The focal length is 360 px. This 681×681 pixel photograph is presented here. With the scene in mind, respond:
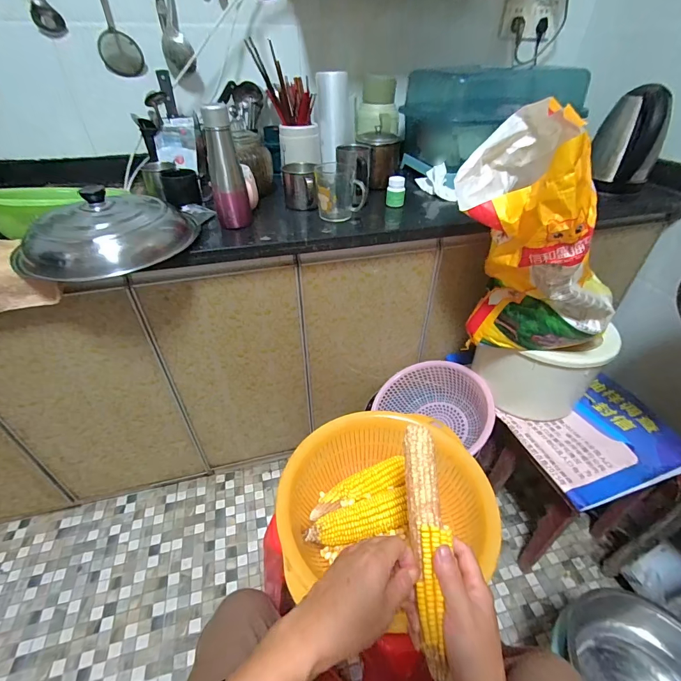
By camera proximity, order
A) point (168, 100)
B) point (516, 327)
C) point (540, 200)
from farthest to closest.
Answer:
1. point (168, 100)
2. point (516, 327)
3. point (540, 200)

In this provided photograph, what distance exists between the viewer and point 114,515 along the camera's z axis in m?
1.057

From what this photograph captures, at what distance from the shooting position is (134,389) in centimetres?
87.6

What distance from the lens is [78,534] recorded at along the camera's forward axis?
1.014 m

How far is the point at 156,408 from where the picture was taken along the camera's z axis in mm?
927

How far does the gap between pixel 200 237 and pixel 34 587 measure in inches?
39.02

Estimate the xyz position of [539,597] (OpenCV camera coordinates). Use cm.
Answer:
(51.7, 66.7, 92.8)

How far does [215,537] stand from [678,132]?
5.556 ft

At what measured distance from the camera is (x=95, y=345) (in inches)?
30.87

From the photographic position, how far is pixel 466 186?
0.671m

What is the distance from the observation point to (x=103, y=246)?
677 mm

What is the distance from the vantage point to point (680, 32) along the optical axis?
0.901m

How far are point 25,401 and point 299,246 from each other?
0.740 meters

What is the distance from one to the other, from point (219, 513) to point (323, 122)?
44.93 inches

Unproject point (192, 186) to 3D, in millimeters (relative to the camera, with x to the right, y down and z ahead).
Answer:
(-351, -365, 847)

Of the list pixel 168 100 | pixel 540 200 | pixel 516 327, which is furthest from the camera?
pixel 168 100

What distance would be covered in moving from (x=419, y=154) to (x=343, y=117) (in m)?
0.274

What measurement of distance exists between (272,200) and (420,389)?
25.75 inches

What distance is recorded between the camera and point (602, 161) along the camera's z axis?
888 mm

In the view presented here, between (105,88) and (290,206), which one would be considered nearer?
(290,206)

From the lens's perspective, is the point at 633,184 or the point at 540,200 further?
the point at 633,184

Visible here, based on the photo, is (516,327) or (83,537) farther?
(83,537)

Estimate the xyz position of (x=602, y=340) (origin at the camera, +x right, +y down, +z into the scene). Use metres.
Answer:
(0.589, 0.000, 0.804)
